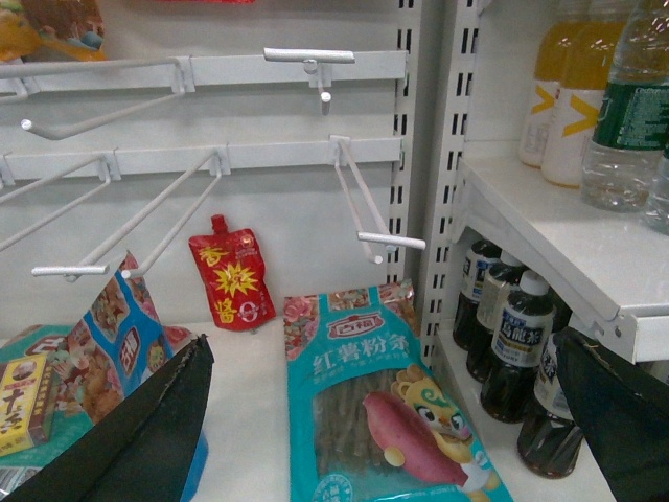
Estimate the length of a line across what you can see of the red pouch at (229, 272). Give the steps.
Real size ≈ 9.0 cm
Opposite edges: (203, 281), (264, 262)
Size in the image = √((264 - 203)² + (281 - 262)²) = 64 px
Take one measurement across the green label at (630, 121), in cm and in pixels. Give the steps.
Real size ≈ 5.3 cm
Opposite edges: (629, 148), (633, 85)
Size in the image = √((633 - 629)² + (148 - 85)²) = 63 px
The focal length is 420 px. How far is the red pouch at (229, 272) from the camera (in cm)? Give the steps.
Depth = focal length × real size / size in the image = 420 × 9.0 / 64 = 59.1 cm
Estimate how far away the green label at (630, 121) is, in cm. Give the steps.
Depth = focal length × real size / size in the image = 420 × 5.3 / 63 = 35.3 cm
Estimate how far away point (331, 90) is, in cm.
50.2
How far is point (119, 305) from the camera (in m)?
0.347
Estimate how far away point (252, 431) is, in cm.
47.4
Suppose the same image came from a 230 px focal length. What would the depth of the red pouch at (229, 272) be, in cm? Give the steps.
Depth = focal length × real size / size in the image = 230 × 9.0 / 64 = 32.3 cm
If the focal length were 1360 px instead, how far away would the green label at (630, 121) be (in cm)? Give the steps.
Depth = focal length × real size / size in the image = 1360 × 5.3 / 63 = 114.4 cm
